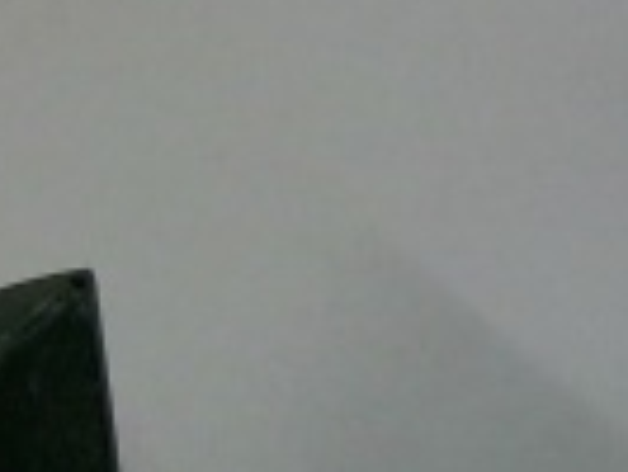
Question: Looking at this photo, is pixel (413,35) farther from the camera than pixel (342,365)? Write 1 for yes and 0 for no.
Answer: 1

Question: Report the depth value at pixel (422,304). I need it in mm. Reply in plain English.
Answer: Roughly 133 millimeters.

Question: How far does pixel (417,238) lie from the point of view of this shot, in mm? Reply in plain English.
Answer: Looks like 138 millimeters.

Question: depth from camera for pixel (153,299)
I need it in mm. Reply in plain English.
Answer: Maybe 147 millimeters.

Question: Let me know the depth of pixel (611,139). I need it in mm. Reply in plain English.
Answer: Roughly 137 millimeters from the viewpoint.

